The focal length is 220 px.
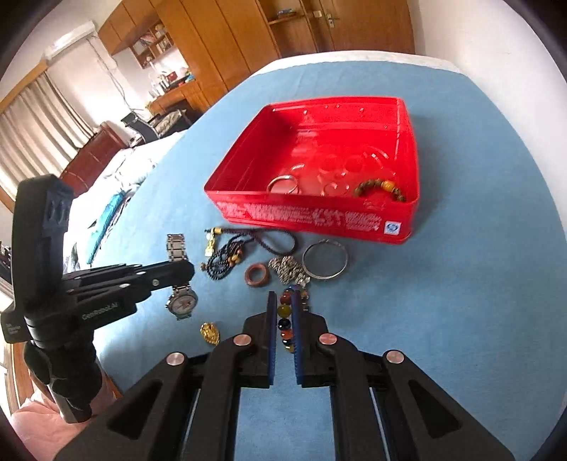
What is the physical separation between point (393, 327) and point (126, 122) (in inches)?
100.69

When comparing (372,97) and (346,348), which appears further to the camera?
(372,97)

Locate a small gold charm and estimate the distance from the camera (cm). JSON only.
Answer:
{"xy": [210, 332], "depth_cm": 21.0}

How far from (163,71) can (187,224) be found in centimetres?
346.5

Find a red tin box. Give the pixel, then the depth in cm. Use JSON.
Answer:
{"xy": [319, 216], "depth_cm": 21.1}

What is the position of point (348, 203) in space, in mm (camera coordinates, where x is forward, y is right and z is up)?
(179, 56, 32)

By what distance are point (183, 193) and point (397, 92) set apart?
20.65 inches

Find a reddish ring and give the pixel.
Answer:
[257,275]

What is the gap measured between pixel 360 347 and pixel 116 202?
50.53 inches

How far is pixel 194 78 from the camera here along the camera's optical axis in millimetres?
1811

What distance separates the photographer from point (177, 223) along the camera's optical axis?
336 millimetres

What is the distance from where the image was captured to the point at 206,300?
23.9 centimetres

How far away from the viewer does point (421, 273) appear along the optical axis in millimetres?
180

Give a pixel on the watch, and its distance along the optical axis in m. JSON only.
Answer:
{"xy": [181, 301], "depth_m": 0.160}

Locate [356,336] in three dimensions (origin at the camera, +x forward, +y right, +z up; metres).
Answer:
(0.171, 0.065, -0.085)

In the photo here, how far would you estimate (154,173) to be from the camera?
0.50 meters

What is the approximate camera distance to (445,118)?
0.925 ft

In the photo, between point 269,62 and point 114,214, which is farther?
point 269,62

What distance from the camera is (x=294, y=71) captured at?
0.63 metres

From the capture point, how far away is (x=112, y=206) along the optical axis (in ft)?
3.02

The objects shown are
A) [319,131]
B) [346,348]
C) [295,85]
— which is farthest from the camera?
[295,85]

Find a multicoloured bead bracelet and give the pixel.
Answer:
(288, 319)
